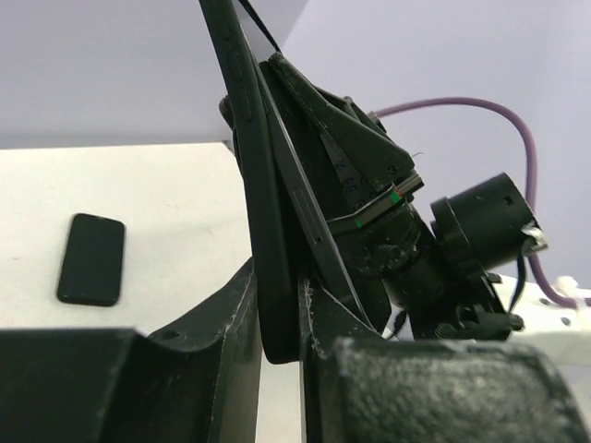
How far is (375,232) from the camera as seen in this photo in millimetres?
197

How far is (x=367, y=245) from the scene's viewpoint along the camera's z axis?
0.203m

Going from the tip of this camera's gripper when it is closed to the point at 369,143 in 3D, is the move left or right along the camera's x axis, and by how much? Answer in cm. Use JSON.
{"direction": "right", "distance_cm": 3.8}

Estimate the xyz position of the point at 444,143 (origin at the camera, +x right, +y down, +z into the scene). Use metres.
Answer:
(0.290, -0.158, 0.694)

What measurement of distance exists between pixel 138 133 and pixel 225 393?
0.763 m

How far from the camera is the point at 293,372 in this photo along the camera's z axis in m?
0.549

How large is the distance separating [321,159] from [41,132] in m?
0.624

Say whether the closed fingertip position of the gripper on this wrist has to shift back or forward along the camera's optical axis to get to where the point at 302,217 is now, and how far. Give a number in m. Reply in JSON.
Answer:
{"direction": "back", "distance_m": 0.028}

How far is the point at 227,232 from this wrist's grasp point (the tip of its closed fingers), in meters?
0.547

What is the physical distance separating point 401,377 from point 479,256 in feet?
0.769

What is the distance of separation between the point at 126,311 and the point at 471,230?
425mm

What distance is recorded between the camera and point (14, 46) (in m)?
0.477

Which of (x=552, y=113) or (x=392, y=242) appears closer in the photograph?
(x=392, y=242)

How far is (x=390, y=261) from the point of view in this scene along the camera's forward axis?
0.717 feet

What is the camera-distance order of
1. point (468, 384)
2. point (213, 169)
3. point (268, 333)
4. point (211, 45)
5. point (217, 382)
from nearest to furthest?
1. point (468, 384)
2. point (217, 382)
3. point (268, 333)
4. point (211, 45)
5. point (213, 169)

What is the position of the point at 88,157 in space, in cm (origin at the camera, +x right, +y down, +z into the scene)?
(-35.4, -11.8, 62.0)

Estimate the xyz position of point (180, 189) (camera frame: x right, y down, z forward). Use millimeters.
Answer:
(-215, -68, 690)

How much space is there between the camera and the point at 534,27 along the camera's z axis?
1.945ft

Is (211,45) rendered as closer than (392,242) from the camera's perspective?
No

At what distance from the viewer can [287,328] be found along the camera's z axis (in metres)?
0.113

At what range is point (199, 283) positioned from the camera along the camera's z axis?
566mm

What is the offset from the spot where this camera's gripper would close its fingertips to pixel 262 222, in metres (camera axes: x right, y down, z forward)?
(-0.005, -0.018, -0.034)

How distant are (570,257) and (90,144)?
90.0 centimetres

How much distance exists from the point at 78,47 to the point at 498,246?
606mm

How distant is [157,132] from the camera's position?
2.530 feet

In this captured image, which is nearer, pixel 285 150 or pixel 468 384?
pixel 468 384

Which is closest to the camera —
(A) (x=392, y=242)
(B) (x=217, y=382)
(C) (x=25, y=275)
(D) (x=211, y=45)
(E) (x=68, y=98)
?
(B) (x=217, y=382)
